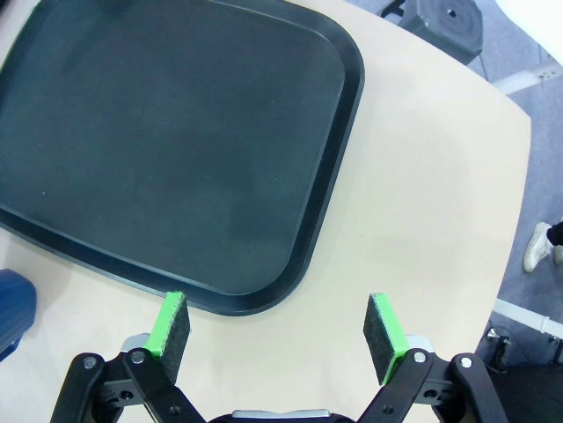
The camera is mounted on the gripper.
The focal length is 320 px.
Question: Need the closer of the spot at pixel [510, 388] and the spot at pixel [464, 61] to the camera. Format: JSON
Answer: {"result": "spot at pixel [464, 61]"}

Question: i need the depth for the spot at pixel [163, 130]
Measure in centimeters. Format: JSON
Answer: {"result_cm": 23.9}

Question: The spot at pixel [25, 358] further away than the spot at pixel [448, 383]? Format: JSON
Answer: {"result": true}

